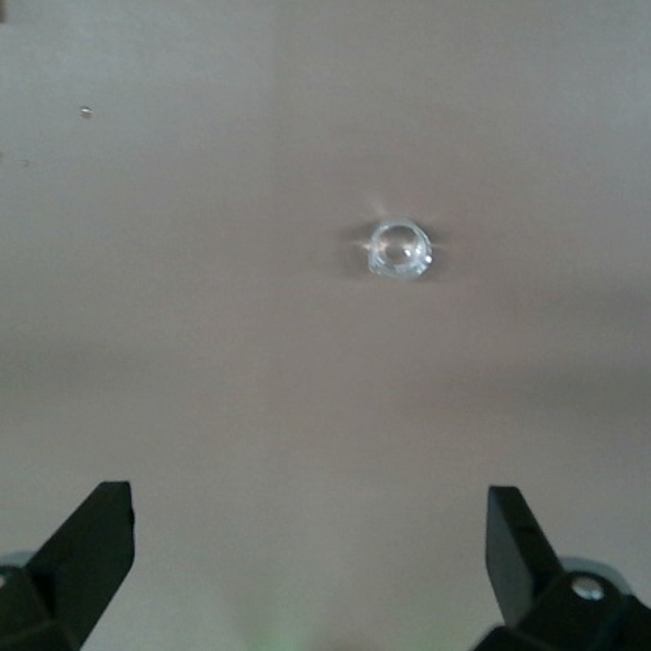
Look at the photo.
<question>need to line up on the tumbler at (398, 252), how much each way</question>
<answer>Move 53 millimetres right and 38 millimetres up to align with the tumbler at (398, 252).</answer>
<question>In the direction the fingers point, how far is the tumbler at (398, 252) ahead of the jaws?</question>
<answer>Approximately 385 millimetres.</answer>
